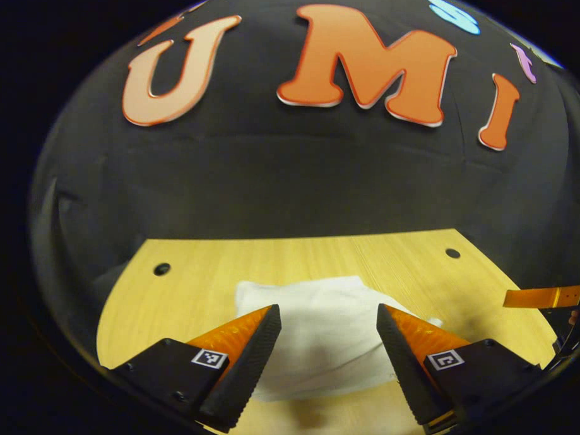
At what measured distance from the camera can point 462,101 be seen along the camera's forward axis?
0.235 meters

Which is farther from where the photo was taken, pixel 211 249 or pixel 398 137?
pixel 211 249

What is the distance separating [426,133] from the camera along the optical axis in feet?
0.972

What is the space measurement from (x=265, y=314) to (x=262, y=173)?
277mm

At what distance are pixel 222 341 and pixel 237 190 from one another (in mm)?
318

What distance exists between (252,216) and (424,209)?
0.418 m

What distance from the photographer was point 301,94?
250 millimetres

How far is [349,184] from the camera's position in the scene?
37.5cm

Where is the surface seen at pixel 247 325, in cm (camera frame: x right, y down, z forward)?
(-3.1, 7.8, 11.2)

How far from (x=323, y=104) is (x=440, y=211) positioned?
17.30 inches

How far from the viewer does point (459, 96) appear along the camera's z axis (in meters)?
0.230

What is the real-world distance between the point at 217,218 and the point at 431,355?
0.426 meters

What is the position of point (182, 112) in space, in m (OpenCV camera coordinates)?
(-0.189, -0.192, 0.256)

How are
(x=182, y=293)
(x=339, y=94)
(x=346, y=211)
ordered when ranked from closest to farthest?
(x=339, y=94)
(x=182, y=293)
(x=346, y=211)

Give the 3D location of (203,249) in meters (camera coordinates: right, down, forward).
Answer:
(-0.210, 0.084, 0.449)

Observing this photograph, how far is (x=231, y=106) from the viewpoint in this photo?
265 millimetres

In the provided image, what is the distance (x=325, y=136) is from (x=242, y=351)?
0.333 m

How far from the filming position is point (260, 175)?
0.352 m

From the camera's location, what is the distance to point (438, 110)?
251 millimetres

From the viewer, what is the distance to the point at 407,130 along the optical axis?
29.5cm

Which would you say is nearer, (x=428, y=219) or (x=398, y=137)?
(x=398, y=137)

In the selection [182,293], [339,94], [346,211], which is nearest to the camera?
[339,94]

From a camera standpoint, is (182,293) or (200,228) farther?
(200,228)
